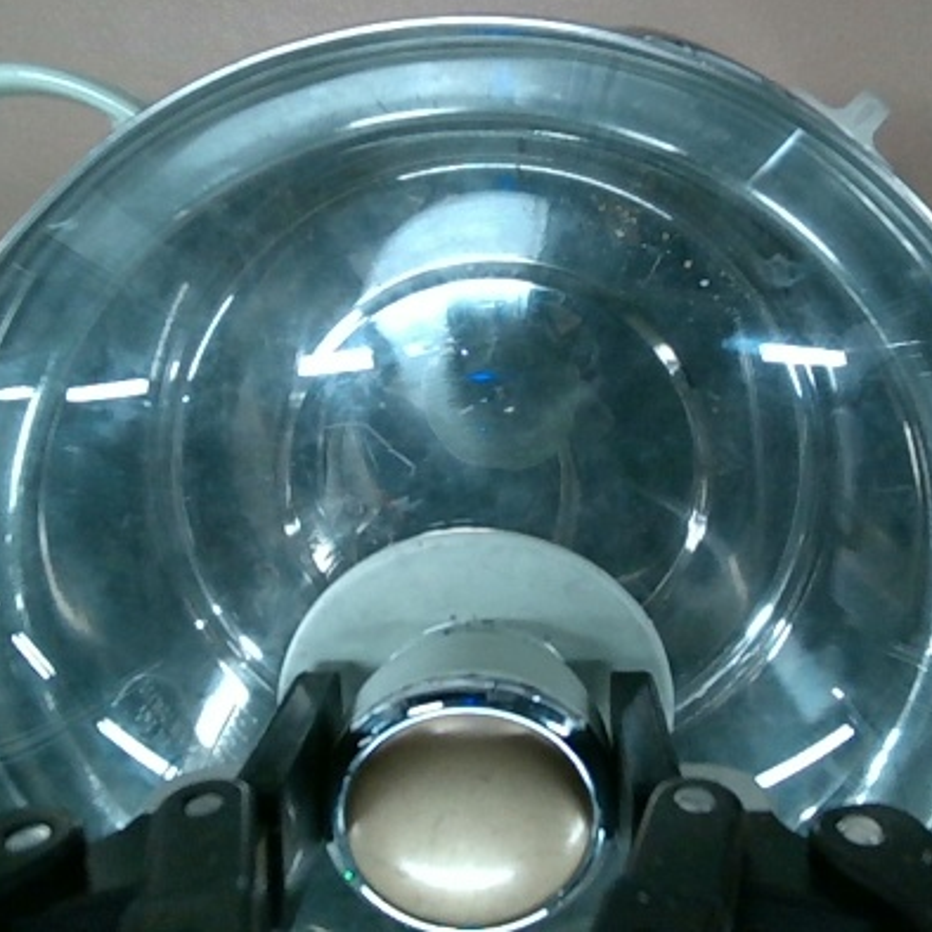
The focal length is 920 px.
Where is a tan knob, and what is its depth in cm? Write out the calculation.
Location: (467, 814)
Edge pixels: (344, 820), (592, 820)
Size in the image = 592 - 344 = 248 px
True size ≈ 3.7 cm
Depth = focal length × true size / size in the image = 920 × 3.7 / 248 = 13.7 cm
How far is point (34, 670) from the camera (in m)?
0.20
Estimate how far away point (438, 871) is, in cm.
13.6
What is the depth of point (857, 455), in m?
0.21
